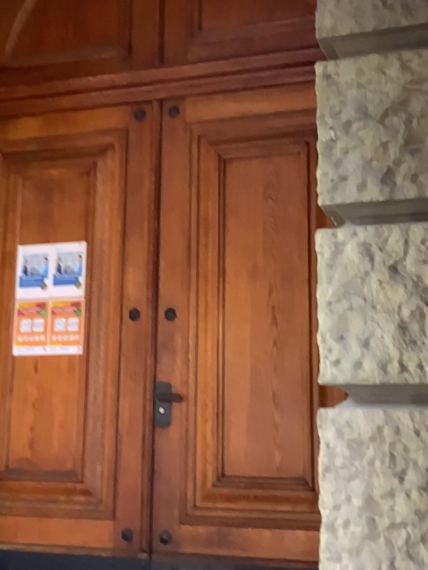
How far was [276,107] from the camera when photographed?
4.28 metres

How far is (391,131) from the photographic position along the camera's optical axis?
2.38 meters

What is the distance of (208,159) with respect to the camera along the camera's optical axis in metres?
4.38

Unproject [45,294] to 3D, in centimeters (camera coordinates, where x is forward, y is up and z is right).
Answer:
(457, -5, -91)

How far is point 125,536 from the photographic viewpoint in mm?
4236

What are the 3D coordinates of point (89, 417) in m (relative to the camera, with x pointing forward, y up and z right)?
(4.39, -0.68, -0.64)

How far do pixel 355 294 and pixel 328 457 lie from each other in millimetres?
456

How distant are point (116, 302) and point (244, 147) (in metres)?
1.04

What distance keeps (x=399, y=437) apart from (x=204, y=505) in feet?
6.81

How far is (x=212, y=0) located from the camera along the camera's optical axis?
4.50m

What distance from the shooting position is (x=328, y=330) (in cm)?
238

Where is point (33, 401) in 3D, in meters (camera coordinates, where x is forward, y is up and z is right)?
(4.50, -0.62, -0.95)

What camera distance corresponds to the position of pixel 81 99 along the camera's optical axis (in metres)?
4.61

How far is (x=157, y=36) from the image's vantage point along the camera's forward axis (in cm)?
458

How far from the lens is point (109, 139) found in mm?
4596
